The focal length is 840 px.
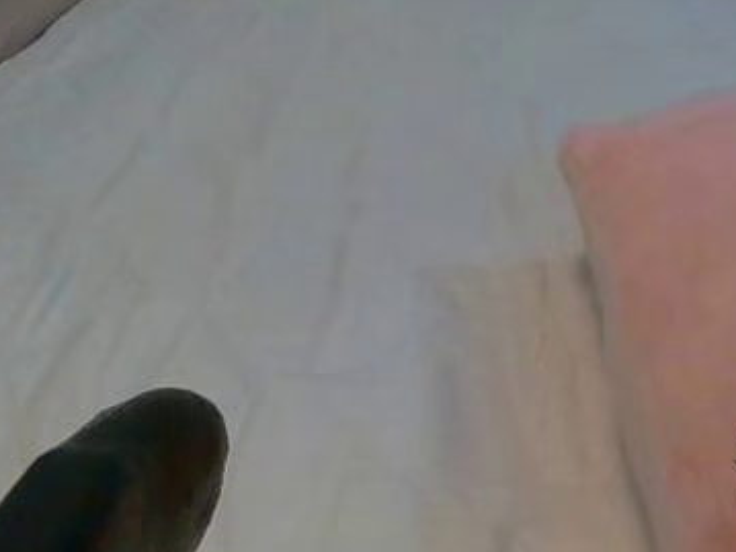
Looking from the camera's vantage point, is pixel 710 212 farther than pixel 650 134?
No

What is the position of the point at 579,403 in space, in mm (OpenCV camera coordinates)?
(94, 57, 362)

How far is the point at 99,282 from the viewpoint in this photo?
519 millimetres

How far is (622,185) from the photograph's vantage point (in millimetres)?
320

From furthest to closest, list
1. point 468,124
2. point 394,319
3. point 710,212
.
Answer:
point 468,124
point 394,319
point 710,212

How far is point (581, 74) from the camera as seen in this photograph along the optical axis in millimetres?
625

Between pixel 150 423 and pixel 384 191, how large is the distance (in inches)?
18.01

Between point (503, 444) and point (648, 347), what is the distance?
11.3cm

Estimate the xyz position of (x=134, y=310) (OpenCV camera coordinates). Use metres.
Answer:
(-0.135, 0.021, 0.487)

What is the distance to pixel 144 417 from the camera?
0.300 feet

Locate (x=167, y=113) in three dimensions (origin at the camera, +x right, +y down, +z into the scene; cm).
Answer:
(-16.7, -13.4, 71.0)

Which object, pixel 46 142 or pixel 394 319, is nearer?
pixel 394 319

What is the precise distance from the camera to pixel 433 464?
35.1 centimetres

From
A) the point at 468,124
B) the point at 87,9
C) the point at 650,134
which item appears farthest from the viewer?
the point at 87,9

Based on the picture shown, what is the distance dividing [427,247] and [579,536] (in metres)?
0.214

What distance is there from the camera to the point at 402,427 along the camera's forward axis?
37.2 centimetres

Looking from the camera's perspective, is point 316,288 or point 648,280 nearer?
point 648,280

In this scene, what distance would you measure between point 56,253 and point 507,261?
0.989ft

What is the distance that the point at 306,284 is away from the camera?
1.558 ft

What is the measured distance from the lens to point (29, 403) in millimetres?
434

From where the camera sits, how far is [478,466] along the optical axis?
13.58 inches

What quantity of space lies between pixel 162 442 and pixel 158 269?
0.443 m

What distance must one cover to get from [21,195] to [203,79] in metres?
0.201
